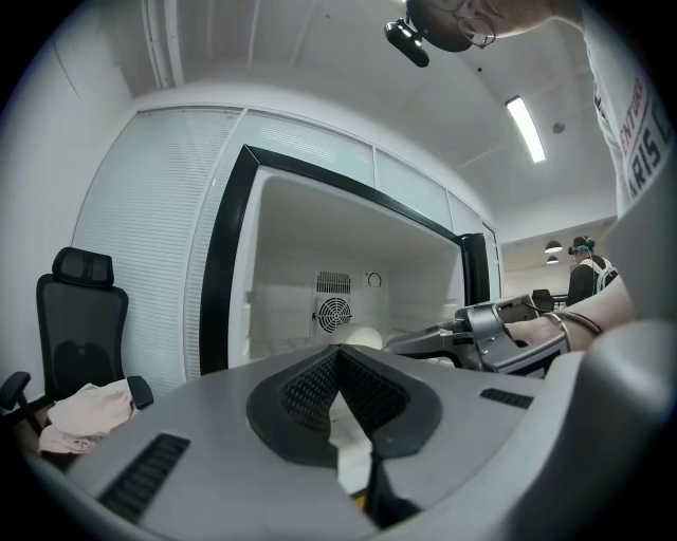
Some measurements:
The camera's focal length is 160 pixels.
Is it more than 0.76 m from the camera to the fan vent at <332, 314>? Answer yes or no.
No.
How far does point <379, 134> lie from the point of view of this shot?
1.283 m.
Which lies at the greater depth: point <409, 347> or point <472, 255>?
Point <472, 255>.
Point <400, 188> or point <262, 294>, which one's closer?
Point <262, 294>.
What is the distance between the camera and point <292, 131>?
0.927 m.
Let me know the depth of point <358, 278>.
0.399 m.
